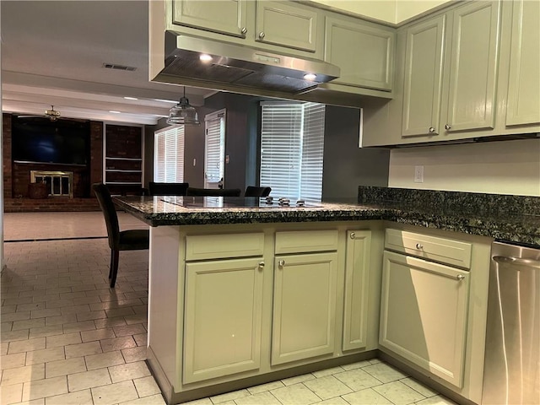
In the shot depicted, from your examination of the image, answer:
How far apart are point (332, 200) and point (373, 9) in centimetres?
129

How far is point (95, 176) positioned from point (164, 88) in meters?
5.41

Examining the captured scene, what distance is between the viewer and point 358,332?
2230 millimetres

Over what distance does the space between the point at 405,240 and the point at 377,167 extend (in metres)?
1.12

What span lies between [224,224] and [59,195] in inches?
409

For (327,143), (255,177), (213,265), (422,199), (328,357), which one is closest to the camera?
(213,265)

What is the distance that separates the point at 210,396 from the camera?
1.88 meters

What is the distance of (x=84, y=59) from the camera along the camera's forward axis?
16.2 ft

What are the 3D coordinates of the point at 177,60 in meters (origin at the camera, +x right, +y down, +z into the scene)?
(-0.45, -0.70, 1.93)

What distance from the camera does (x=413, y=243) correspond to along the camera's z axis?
2027 millimetres

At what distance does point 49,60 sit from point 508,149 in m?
5.27

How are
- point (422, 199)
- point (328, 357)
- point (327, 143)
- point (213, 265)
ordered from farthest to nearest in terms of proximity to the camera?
point (327, 143) → point (422, 199) → point (328, 357) → point (213, 265)

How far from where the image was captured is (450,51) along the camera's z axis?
218 cm

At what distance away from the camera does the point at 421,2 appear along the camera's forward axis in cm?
242

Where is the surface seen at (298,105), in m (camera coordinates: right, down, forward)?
(0.33, -1.14, 4.62)

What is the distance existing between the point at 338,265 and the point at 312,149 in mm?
2343

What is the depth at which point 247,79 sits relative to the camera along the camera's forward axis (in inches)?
89.4

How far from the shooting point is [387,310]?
2215 mm

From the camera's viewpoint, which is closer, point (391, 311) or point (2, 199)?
point (391, 311)

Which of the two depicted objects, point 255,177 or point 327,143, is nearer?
point 327,143

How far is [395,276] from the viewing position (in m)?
2.16

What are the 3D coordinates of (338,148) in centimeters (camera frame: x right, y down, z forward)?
(63, -49, 364)

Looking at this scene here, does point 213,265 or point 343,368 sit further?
point 343,368
